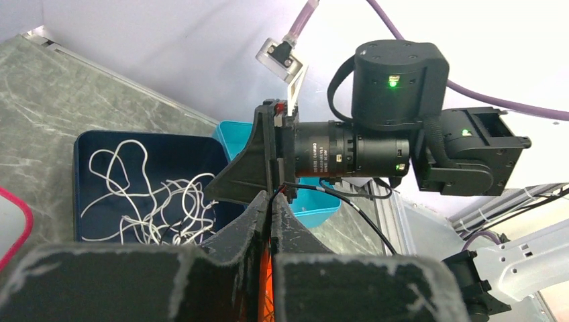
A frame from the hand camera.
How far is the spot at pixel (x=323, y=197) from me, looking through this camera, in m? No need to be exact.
Roughly 0.51 m from the viewpoint.
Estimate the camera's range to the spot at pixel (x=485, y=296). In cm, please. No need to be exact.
About 38 cm from the camera.
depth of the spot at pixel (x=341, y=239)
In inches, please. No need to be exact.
20 in, roughly.
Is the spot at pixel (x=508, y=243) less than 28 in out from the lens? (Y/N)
Y
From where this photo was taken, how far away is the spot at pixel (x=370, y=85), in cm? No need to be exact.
Roughly 21 cm.
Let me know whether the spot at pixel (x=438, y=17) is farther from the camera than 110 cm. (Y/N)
N
